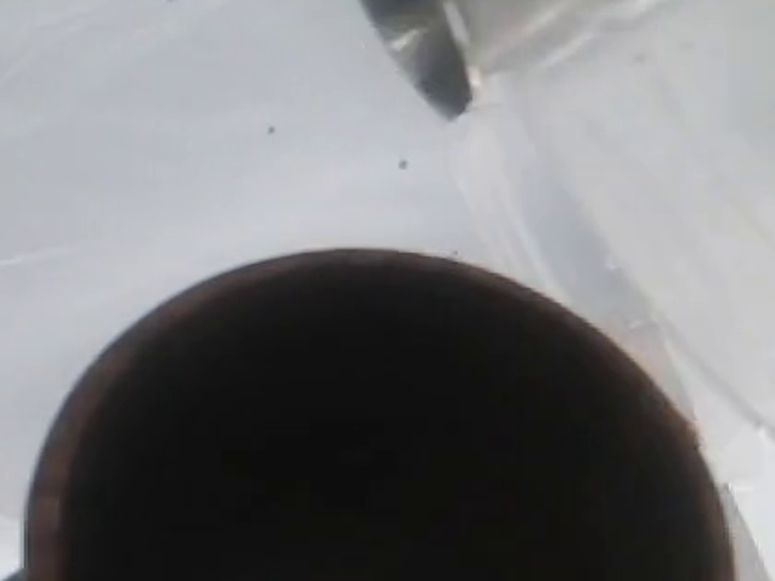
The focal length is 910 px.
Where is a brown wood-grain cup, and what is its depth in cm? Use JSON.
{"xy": [377, 569], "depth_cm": 14.4}
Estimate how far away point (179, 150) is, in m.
0.559
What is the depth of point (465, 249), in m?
0.611
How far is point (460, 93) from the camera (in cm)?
26.7
